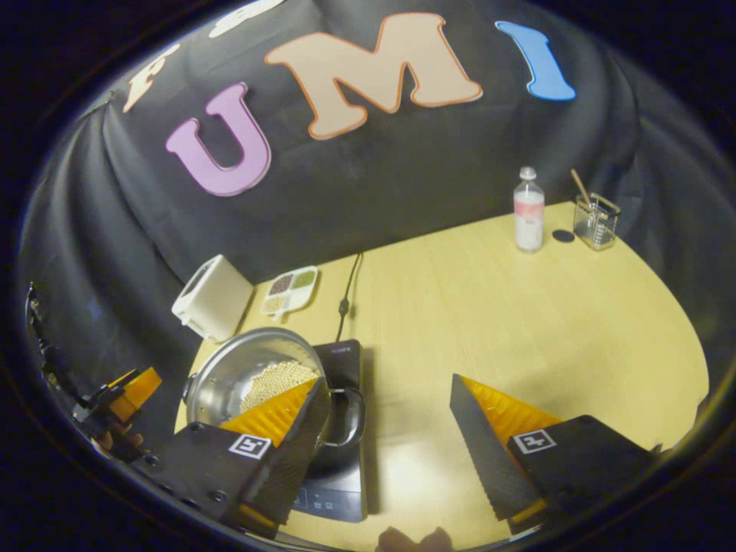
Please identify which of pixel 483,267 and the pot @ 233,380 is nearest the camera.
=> The pot @ 233,380
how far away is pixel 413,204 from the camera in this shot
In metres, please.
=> 0.541 m
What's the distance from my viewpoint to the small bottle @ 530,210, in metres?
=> 0.361 m
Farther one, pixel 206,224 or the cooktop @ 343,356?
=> Pixel 206,224
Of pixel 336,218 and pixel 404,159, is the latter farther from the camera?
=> No
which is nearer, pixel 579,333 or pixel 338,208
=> Pixel 579,333
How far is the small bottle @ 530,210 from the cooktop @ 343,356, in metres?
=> 0.423 m
